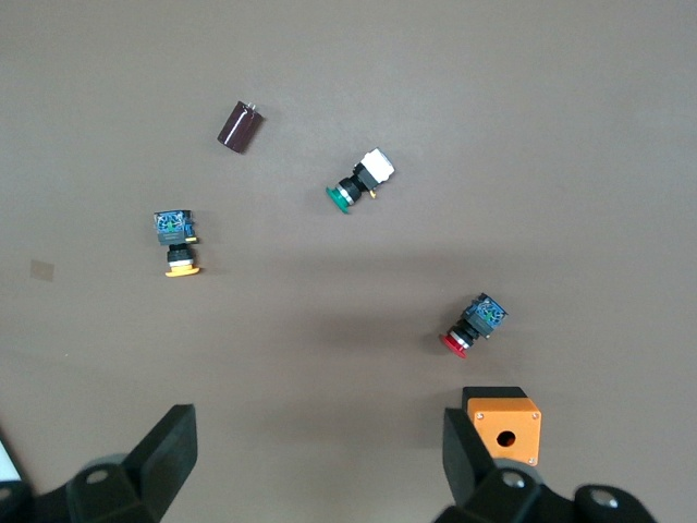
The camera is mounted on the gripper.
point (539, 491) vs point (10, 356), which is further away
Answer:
point (10, 356)
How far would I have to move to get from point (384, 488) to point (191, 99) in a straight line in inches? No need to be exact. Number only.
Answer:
22
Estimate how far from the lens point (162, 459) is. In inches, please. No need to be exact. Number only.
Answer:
5
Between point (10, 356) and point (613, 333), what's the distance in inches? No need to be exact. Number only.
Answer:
31
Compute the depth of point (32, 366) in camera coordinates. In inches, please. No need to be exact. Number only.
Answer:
22
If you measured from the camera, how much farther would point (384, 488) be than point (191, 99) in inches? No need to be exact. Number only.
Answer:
3
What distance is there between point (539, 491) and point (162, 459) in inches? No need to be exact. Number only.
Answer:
4
